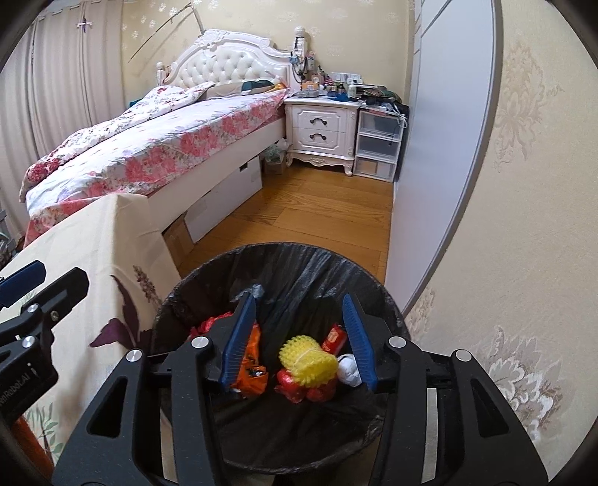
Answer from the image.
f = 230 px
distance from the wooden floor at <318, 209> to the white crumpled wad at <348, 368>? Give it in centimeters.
about 116.4cm
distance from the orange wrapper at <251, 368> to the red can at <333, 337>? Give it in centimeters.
about 10.1cm
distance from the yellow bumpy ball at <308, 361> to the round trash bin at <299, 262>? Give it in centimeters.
about 12.7cm
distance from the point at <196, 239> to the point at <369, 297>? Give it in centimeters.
about 108.3cm
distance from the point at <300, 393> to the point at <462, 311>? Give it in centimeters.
about 21.2cm
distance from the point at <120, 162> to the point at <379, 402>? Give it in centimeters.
about 87.5cm
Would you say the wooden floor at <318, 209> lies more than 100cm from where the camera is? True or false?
true
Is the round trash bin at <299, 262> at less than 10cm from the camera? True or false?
false
